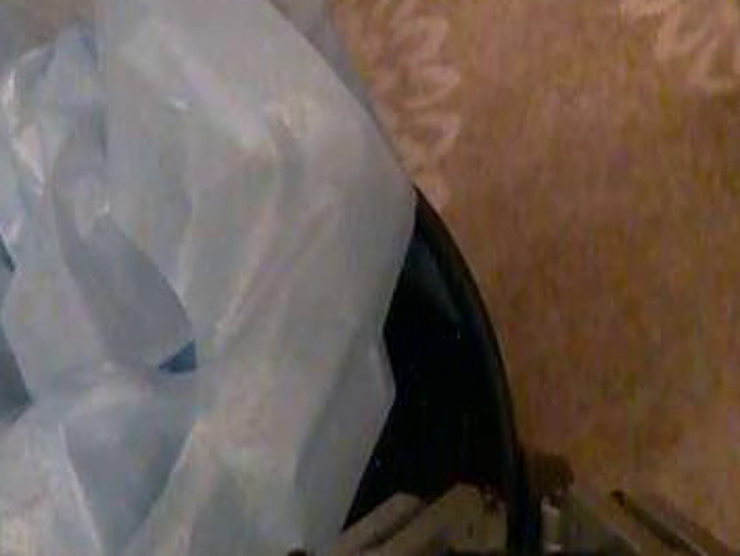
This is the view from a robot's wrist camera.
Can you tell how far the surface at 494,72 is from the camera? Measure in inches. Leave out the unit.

24.0

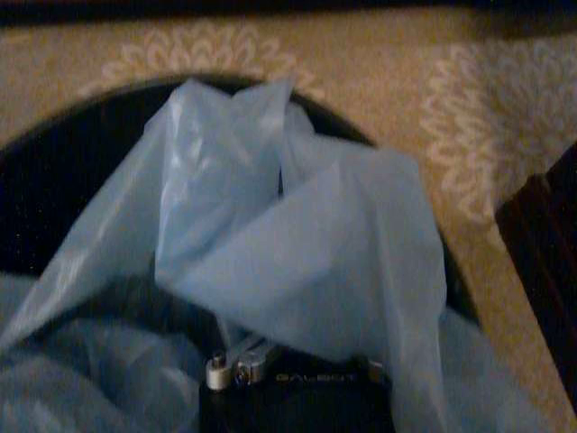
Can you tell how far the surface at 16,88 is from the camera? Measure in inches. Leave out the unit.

19.8

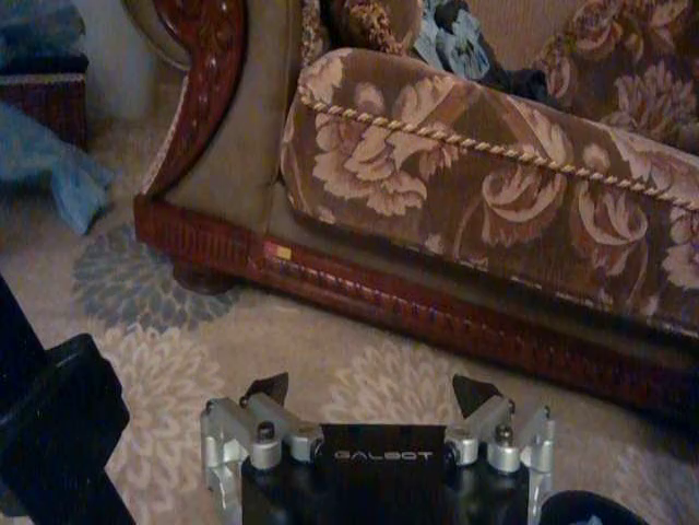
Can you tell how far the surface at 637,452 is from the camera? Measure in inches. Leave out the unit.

33.3

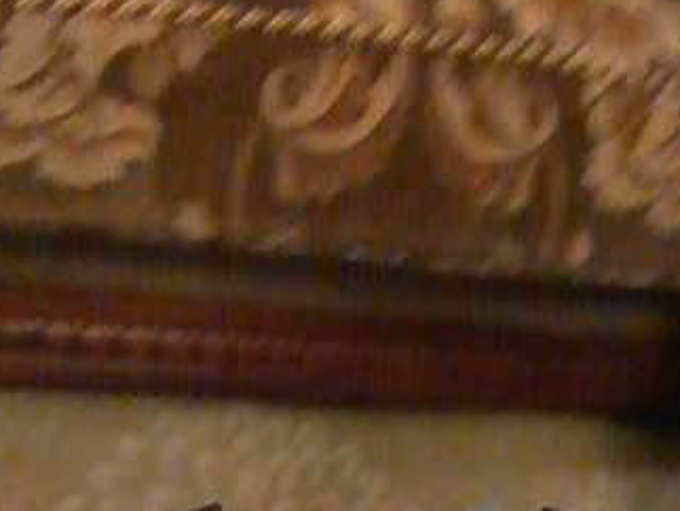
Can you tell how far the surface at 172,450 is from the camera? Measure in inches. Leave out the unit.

32.4

